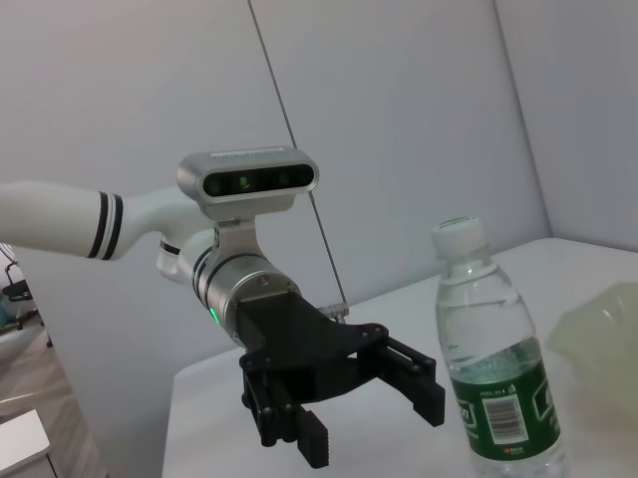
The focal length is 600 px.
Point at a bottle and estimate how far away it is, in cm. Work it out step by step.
Location: (488, 369)
Edge pixels: (446, 364), (537, 340)
Span in the image = sqrt((537 - 446)^2 + (364 - 340)^2) = 94 px
Real span: about 5.8 cm
Distance from the camera = focal length * real span / span in the image = 600 * 5.8 / 94 = 37.0 cm
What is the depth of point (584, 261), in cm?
77.9
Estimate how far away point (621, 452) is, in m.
0.40
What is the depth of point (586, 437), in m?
0.42
